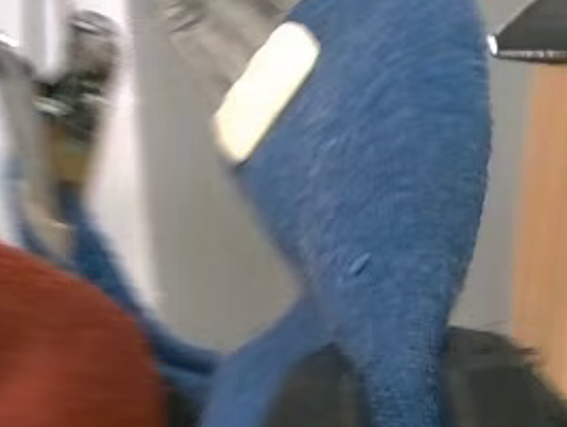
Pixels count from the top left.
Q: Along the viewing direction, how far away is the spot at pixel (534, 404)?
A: 79 mm
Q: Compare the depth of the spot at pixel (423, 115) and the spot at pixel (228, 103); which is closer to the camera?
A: The spot at pixel (423, 115)
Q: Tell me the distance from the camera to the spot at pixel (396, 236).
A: 98 mm
